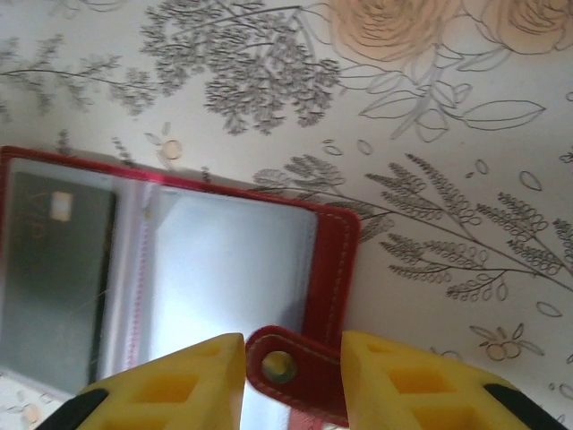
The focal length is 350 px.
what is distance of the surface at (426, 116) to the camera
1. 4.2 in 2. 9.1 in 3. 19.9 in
1. 4.2 in

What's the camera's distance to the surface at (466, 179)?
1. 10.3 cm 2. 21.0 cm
1. 10.3 cm

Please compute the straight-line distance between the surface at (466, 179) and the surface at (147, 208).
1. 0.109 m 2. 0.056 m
1. 0.109 m

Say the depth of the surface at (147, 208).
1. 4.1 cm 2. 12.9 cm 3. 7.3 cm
2. 12.9 cm

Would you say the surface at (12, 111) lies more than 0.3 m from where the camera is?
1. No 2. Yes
1. No

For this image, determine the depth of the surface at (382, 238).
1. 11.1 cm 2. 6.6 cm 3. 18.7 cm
1. 11.1 cm

